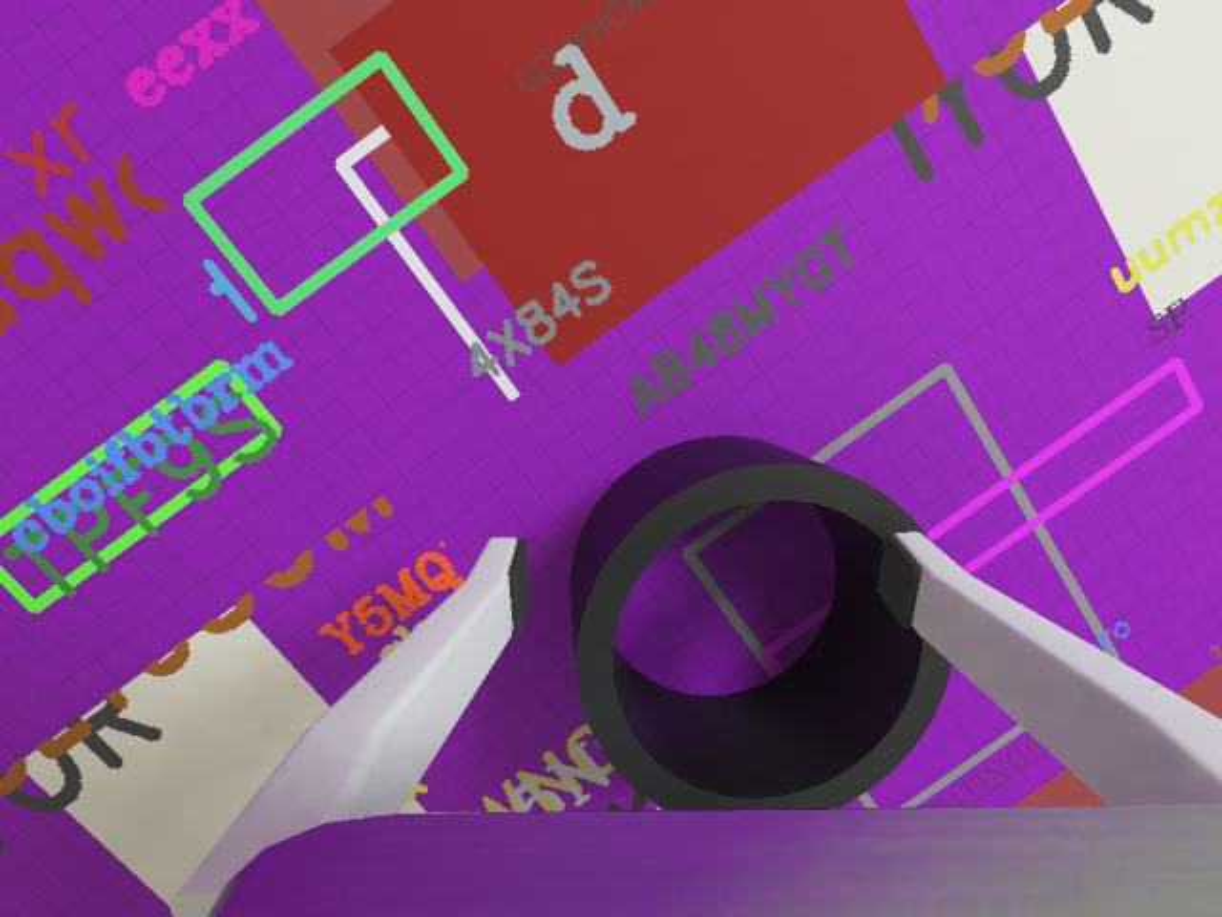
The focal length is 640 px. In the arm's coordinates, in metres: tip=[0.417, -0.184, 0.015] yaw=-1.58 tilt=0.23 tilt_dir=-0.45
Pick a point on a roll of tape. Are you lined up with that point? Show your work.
Roll of tape: at (778, 721)
Going straight down, the gripper lands at: (665, 511)
Error right in the image ≈ 0.030 m
Error up in the image ≈ -0.060 m
Image right, in the arm's axes = (cos(yaw), sin(yaw)) = (cos(-1.58), sin(-1.58)) = (-0.009, -1.000)
Image up, in the arm's axes = (-sin(yaw), cos(yaw)) = (1.000, -0.009)
Move = error right · image right + error up · image up = 0.030 · (-0.009, -1.000) + (-0.060) · (1.000, -0.009) = (-0.060, -0.029) m
New position = tip + move = (0.417, -0.184) + (-0.060, -0.029) = (0.357, -0.213) m
Distance to move = √((-0.060)² + (-0.029)²) = 0.067 m
Lined up (within 0.02 m)? 0.067 ≥ 0.02, so no
